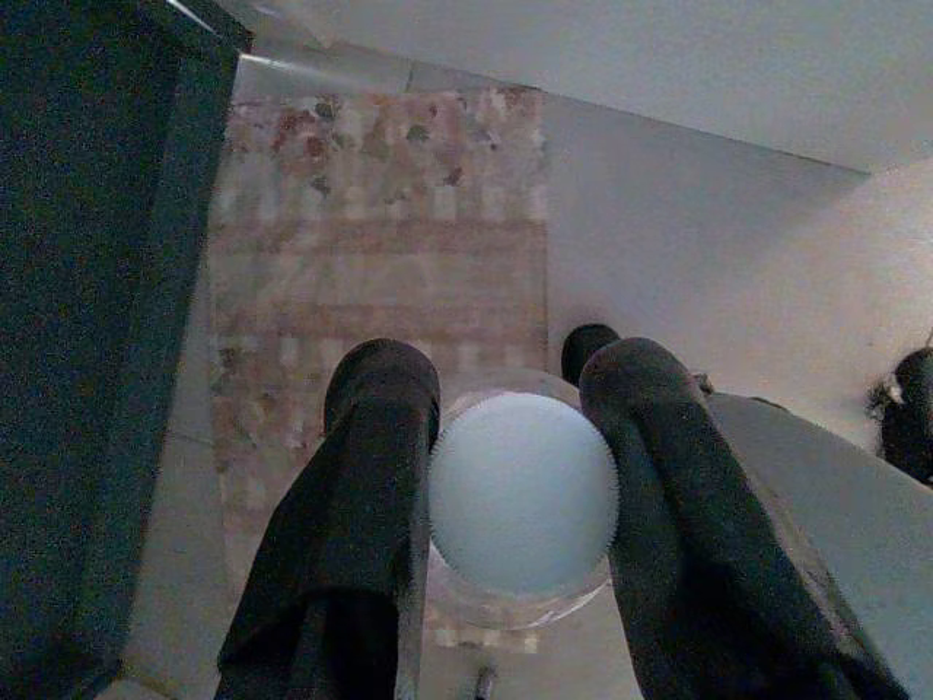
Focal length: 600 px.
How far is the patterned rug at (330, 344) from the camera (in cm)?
68.3
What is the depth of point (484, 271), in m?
0.63
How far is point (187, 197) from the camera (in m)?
0.63
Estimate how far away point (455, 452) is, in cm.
8.3
